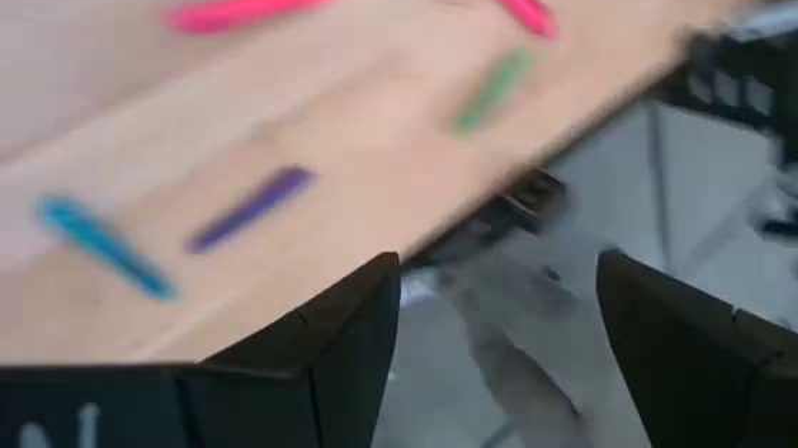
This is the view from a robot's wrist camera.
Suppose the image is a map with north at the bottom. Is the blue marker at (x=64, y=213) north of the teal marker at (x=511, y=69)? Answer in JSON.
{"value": "yes"}
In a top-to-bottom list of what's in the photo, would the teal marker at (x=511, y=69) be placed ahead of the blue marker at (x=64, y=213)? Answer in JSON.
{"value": "yes"}
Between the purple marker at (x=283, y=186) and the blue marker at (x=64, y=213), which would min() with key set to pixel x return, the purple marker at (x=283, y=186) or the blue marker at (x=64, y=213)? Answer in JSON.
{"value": "the blue marker"}
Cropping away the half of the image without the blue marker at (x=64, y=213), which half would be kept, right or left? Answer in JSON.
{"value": "left"}
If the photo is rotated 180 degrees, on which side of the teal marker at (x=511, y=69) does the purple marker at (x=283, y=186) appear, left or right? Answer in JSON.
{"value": "right"}
